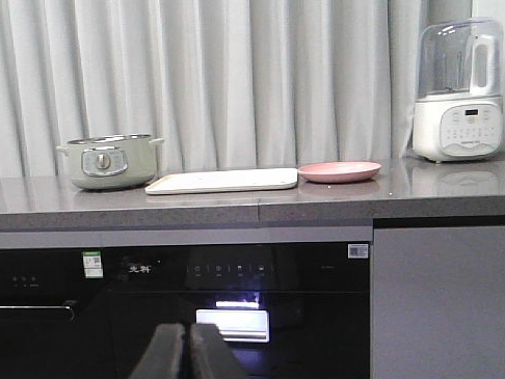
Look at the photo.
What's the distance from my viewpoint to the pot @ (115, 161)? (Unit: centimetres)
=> About 136.4 centimetres.
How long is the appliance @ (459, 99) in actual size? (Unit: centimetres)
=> About 36.6 centimetres.
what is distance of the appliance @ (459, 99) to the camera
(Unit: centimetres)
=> About 136.5 centimetres.
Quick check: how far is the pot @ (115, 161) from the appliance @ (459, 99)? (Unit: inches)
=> About 36.2 inches.
